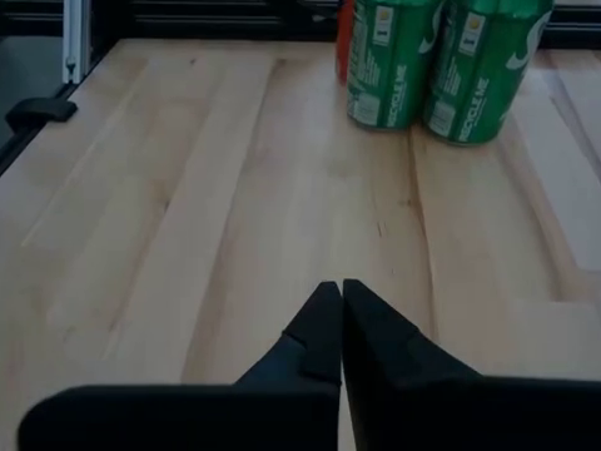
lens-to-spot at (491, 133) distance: 32.7 centimetres
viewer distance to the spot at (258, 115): 37.3 centimetres
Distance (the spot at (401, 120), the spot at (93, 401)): 34.1 centimetres
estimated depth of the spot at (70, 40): 42.1 centimetres
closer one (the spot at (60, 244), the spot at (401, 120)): The spot at (60, 244)
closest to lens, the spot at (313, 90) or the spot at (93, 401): The spot at (93, 401)
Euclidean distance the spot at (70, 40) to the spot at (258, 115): 23.0 centimetres
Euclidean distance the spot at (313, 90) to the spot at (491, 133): 16.9 centimetres
